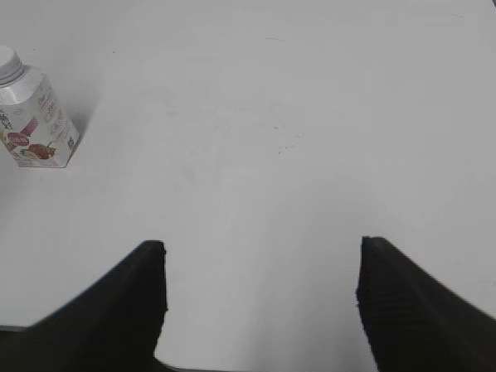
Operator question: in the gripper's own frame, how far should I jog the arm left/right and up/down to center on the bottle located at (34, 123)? Left: 21.6 cm, down: 3.8 cm.
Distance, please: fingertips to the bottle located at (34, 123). 36.5 cm.
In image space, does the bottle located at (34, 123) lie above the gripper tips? Yes.
